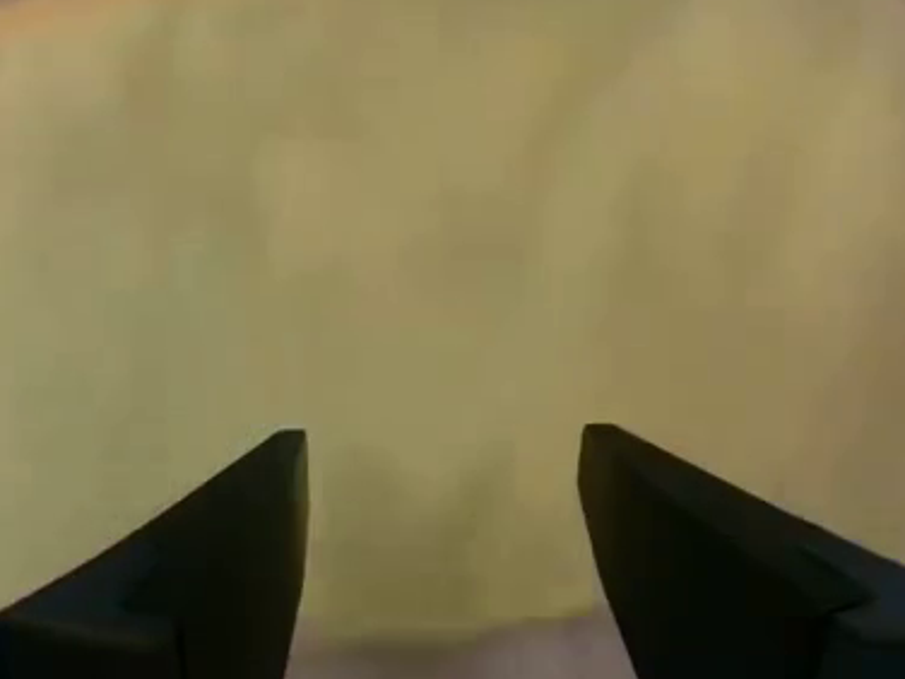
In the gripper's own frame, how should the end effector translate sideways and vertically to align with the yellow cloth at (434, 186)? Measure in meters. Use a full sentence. Move the gripper 0.002 m to the right and 0.029 m up.
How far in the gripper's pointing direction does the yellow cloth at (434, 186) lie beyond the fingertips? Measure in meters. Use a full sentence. The forward distance from the fingertips along the gripper's pointing direction to the yellow cloth at (434, 186) is 0.053 m.
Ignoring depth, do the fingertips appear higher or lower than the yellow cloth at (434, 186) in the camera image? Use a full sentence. The fingertips are lower in the camera image.
